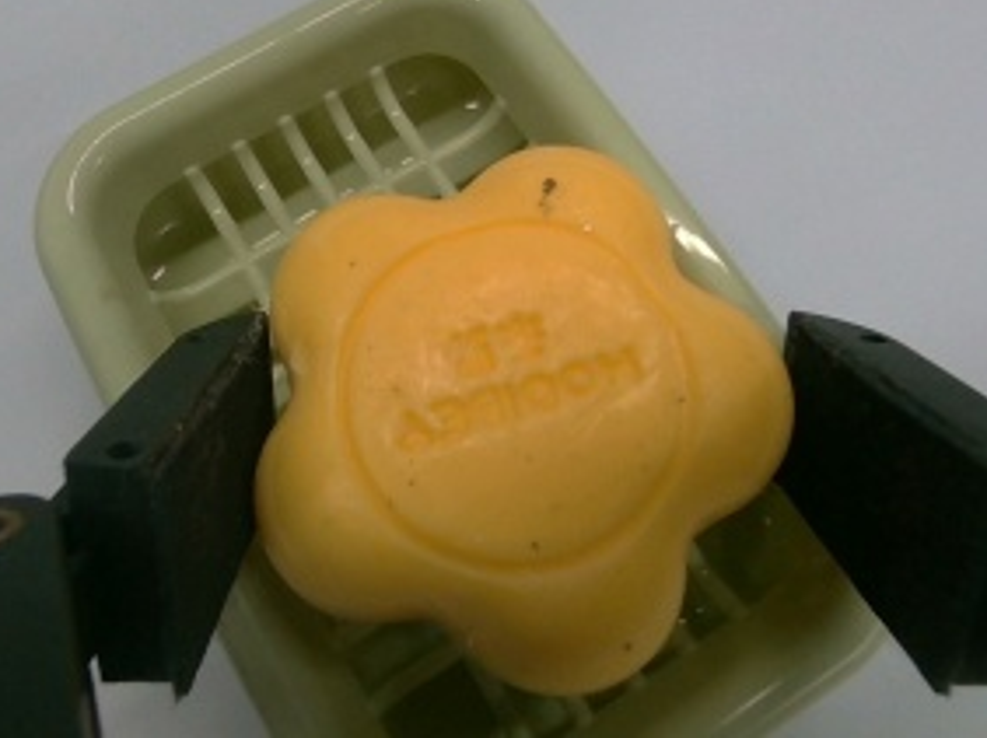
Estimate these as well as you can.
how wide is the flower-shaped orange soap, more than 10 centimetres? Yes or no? no
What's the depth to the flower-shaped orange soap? 7.0 centimetres
